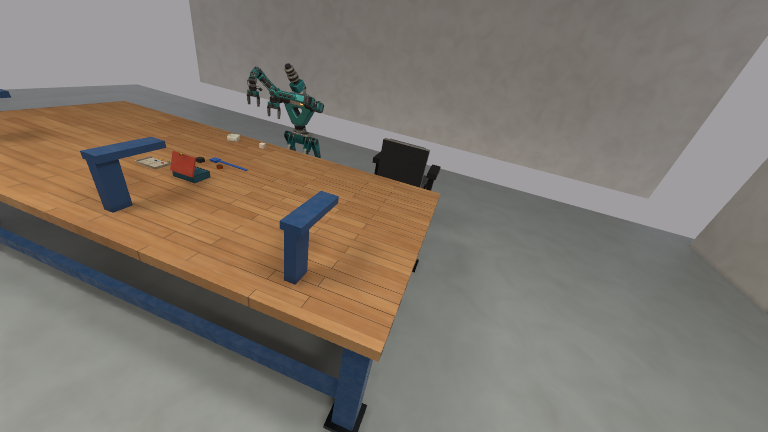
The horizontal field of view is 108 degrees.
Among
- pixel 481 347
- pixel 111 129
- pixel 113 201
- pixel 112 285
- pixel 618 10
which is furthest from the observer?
pixel 618 10

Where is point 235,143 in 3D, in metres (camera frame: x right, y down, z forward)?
(-1.382, -0.675, 2.625)

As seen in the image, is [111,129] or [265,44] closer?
[111,129]

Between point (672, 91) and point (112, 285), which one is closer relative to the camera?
point (112, 285)

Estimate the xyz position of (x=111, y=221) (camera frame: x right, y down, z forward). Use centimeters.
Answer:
(-138.5, 2.8, 143.4)

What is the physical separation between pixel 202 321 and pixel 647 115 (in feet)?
25.575

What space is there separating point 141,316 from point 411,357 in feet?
5.936

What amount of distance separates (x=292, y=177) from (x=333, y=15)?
608.3cm

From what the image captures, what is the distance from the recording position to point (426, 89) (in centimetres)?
657.2

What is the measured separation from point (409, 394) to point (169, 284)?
188.5 centimetres

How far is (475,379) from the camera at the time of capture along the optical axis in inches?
74.14

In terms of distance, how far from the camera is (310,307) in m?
1.196

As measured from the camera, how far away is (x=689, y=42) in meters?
4.941

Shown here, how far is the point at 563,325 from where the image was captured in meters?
2.450

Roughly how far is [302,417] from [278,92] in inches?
95.81

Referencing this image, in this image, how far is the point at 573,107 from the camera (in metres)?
5.859

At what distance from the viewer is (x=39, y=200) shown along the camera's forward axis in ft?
4.836

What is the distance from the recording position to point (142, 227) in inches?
56.53

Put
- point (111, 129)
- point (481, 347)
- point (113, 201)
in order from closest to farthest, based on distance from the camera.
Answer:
point (113, 201) → point (481, 347) → point (111, 129)

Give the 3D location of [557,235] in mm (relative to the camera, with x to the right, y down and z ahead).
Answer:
(2397, 269, 3897)

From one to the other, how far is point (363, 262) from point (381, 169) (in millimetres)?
1539

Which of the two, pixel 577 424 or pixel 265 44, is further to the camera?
pixel 265 44

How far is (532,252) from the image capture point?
3.397 metres
